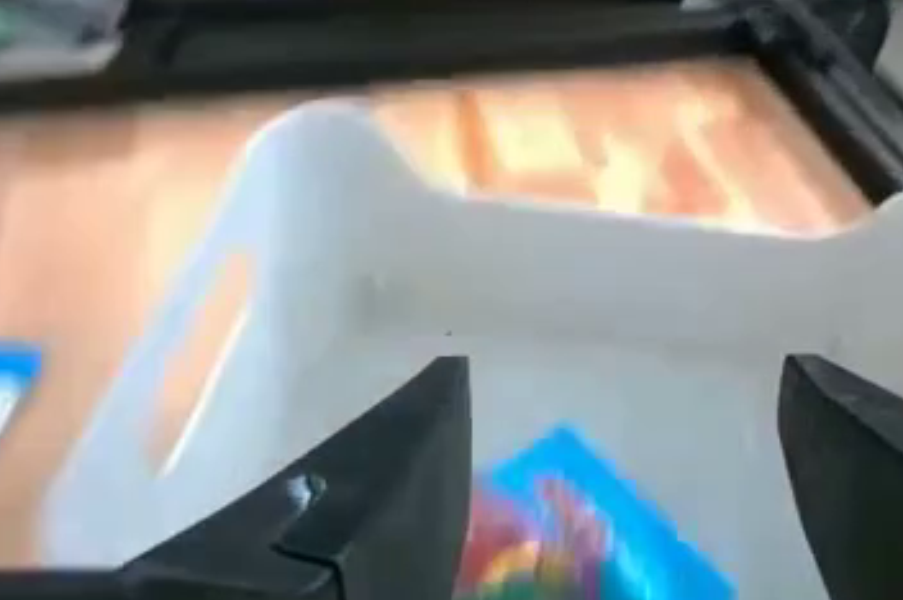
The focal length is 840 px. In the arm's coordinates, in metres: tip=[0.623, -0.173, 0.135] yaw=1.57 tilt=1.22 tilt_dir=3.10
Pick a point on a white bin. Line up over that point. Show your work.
White bin: pixel (370, 242)
Going straight down, the gripper lands: below the picture
Offset right in the picture ≈ -0.058 m
Offset up in the picture ≈ 0.107 m
Picture right, in the arm's axes = (cos(yaw), sin(yaw)) = (cos(1.57), sin(1.57)) = (0.001, 1.000)
Picture up, in the arm's axes = (-sin(yaw), cos(yaw)) = (-1.000, 0.001)
Move = offset right × picture right + offset up × picture up = -0.058 × (0.001, 1.000) + 0.107 × (-1.000, 0.001) = (-0.107, -0.058) m
Target = tip + move = (0.623, -0.173) + (-0.107, -0.058) = (0.516, -0.231) m
Length of the move = √((-0.107)² + (-0.058)²) = 0.122 m
Lined up to begin with (within 0.02 m)? 0.122 ≥ 0.02, so no
